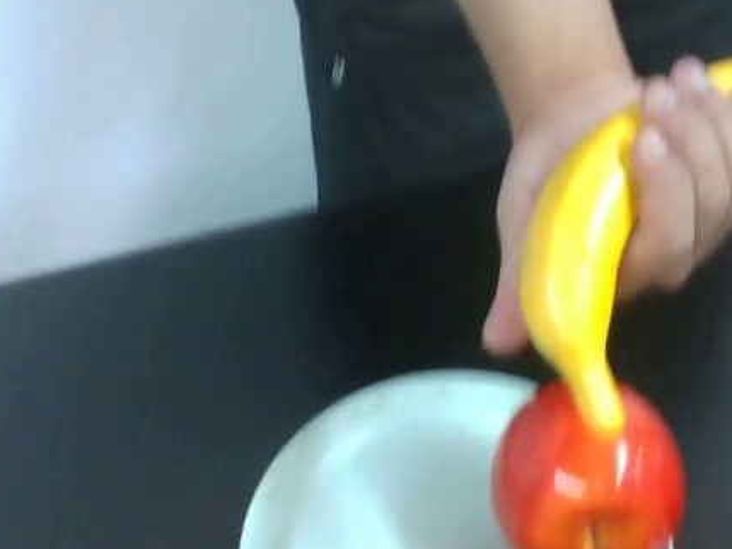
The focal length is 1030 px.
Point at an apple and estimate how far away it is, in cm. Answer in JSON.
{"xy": [587, 502], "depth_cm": 41.2}
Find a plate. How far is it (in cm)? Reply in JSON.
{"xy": [371, 503], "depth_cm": 48.5}
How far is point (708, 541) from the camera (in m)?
0.46
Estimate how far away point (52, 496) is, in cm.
49.5
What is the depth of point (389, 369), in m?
0.56
